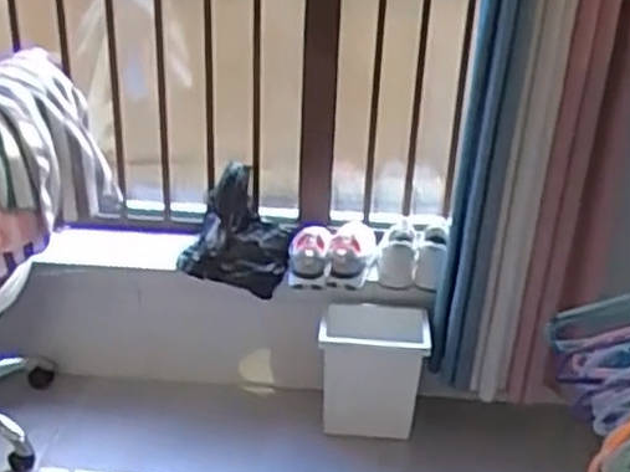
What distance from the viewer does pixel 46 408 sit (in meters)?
2.307

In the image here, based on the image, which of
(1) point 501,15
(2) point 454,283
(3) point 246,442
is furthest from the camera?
(3) point 246,442

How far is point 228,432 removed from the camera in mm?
2335

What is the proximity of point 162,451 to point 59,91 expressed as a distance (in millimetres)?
1139

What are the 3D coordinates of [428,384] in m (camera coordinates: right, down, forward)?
(0.295, 0.388, 2.194)

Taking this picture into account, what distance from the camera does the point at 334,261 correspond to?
6.851 feet

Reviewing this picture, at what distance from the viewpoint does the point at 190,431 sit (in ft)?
7.752

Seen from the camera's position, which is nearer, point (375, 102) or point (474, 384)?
point (474, 384)

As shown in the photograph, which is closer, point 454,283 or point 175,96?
point 454,283

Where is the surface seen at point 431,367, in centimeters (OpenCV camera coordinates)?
(30.5, 34.2, 219.1)

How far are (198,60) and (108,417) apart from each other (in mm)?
1082

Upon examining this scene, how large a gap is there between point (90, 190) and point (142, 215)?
630 millimetres

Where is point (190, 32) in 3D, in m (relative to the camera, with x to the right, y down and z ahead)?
(-0.384, -0.628, 2.617)

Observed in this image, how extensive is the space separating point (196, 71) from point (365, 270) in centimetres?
86.9

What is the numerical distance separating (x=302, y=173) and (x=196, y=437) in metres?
1.017

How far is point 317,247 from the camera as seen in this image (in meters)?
2.158

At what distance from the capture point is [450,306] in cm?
212.5

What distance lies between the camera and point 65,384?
7.577 feet

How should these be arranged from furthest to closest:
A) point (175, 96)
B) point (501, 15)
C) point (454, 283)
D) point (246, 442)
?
point (175, 96), point (246, 442), point (454, 283), point (501, 15)

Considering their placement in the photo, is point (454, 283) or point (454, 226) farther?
point (454, 226)

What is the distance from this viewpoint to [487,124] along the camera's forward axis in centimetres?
187.2

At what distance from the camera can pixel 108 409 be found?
2.329 meters

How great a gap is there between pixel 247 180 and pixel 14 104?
72.1 centimetres
